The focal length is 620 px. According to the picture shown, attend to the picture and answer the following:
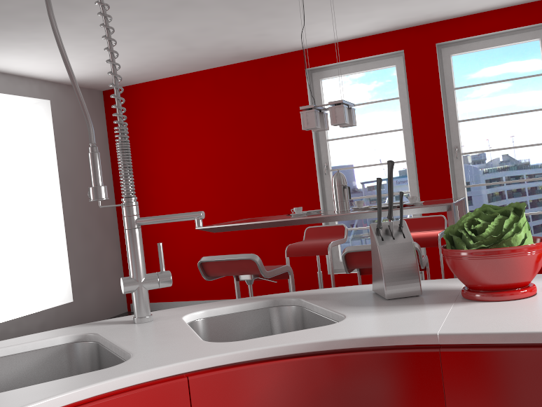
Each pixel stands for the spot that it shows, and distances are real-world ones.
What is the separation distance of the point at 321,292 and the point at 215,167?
5.15 m

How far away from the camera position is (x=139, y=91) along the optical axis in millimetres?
7066

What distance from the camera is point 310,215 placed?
4128 millimetres

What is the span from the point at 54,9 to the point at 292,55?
8.85 feet

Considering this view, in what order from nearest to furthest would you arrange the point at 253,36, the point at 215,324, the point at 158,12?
the point at 215,324 < the point at 158,12 < the point at 253,36

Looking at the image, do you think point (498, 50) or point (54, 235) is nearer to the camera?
point (498, 50)

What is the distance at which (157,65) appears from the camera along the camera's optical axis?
6.28 m

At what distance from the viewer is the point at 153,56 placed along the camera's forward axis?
589 centimetres

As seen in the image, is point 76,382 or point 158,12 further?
point 158,12

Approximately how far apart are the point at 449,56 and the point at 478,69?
0.29m

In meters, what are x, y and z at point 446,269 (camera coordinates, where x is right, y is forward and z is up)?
(1.66, 5.88, -0.62)

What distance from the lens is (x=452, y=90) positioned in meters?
5.87

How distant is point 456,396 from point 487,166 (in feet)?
16.6

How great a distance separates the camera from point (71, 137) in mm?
6673

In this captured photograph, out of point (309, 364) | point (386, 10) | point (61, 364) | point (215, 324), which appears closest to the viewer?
point (309, 364)

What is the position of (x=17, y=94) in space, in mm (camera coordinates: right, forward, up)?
(-2462, 6013, 1052)

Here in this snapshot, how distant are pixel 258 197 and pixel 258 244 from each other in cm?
49

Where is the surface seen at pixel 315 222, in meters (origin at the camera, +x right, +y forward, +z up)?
(0.28, 3.98, -0.12)

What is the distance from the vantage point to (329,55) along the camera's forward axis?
6198mm

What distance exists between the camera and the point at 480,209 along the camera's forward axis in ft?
4.72

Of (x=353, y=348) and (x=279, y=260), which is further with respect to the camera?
(x=279, y=260)

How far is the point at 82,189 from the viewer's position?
6.77 meters

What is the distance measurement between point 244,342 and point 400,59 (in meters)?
5.28
